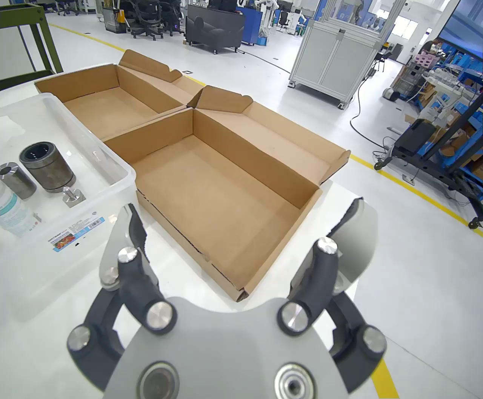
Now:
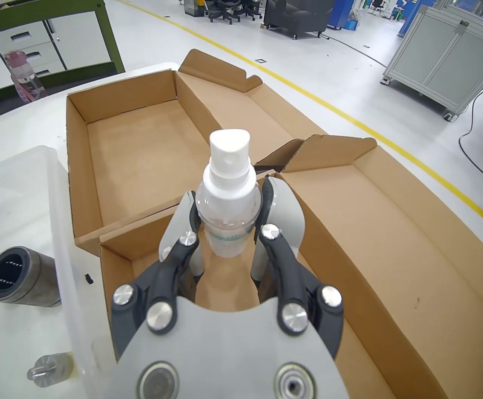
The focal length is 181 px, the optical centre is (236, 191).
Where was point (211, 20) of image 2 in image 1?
[134, 36]
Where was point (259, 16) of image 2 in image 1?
[182, 34]
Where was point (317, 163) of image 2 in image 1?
[217, 106]
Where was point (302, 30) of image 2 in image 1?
[220, 45]
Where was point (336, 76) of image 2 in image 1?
[253, 83]
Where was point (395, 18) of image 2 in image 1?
[299, 34]
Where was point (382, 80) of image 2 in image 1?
[288, 84]
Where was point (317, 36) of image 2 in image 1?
[234, 51]
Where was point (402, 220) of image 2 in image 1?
[272, 135]
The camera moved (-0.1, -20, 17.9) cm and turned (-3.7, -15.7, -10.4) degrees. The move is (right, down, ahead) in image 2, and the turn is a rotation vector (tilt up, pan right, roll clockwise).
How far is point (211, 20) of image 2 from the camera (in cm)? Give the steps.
Same point in image 1: (134, 36)
Lens distortion: too large to triangulate
Depth ≈ 300.0 cm
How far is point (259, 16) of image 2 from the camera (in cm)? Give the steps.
Same point in image 1: (182, 34)
Lens distortion: too large to triangulate
Depth ≈ 346.9 cm
